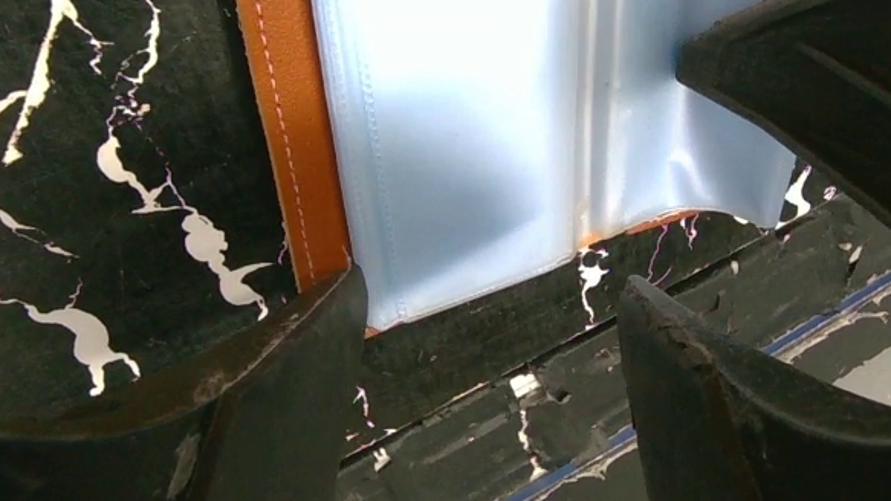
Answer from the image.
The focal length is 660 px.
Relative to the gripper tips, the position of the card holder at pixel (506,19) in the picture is higher.
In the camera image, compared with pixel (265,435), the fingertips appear higher.
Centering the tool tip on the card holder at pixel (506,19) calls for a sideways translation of 5 mm right.
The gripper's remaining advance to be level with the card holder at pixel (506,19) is 47 mm.
